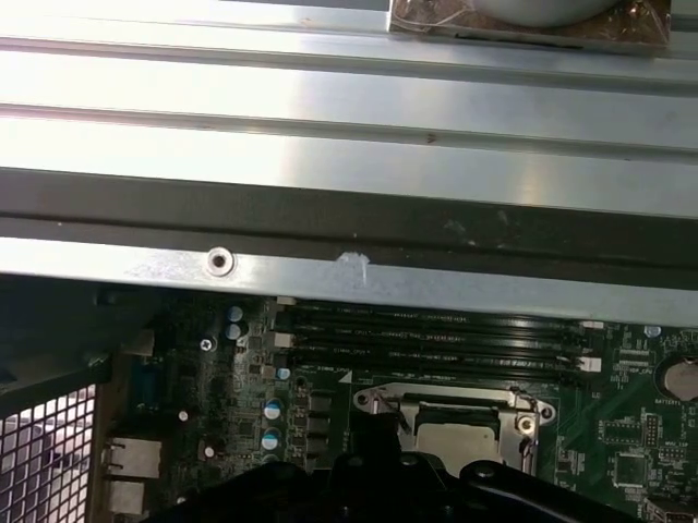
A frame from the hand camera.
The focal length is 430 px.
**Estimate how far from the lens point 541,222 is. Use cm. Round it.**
7 cm

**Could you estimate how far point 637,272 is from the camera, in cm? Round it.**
7 cm

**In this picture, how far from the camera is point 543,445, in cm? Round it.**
22 cm

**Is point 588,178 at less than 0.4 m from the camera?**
yes

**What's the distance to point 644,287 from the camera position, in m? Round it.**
0.07 m

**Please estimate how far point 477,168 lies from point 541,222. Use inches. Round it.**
7 in

